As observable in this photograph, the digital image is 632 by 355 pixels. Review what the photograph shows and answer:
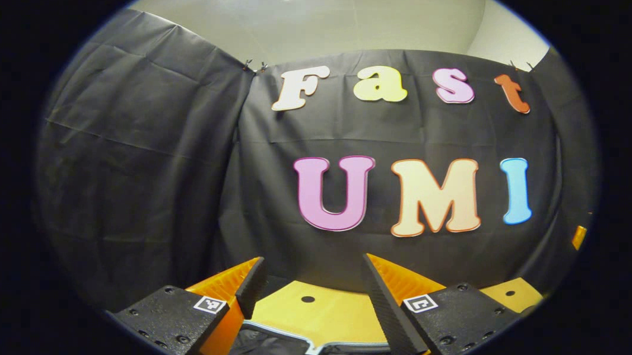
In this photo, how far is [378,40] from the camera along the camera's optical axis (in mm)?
991

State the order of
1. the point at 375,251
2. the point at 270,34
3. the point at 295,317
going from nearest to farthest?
the point at 295,317
the point at 375,251
the point at 270,34

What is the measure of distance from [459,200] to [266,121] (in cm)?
93.5

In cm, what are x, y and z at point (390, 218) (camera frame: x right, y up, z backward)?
(25.7, -16.2, -60.9)

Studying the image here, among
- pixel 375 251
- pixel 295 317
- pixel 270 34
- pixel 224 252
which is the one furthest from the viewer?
pixel 270 34

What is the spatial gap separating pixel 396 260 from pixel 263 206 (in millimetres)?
614

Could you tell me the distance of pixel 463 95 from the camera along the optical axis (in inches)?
22.52

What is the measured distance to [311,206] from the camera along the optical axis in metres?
0.73

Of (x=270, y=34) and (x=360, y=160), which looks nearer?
(x=360, y=160)

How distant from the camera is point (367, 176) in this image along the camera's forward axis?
659mm

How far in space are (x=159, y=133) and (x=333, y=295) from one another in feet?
3.27

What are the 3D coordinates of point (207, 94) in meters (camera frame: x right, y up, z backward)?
(-0.524, 0.454, -0.726)

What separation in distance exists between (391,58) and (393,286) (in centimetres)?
105.3

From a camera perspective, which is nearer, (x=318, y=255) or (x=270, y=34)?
(x=318, y=255)

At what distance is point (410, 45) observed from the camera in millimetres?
877

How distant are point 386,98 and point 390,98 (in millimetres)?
17

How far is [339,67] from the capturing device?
0.83 m

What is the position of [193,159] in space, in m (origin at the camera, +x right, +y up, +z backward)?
(-0.529, 0.088, -0.693)

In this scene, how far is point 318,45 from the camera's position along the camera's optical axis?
3.867ft

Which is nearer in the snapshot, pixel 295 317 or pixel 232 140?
pixel 295 317

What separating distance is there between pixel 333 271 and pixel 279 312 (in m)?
0.29

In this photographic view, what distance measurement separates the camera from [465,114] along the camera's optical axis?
1.821ft

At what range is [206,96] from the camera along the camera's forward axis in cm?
72.3
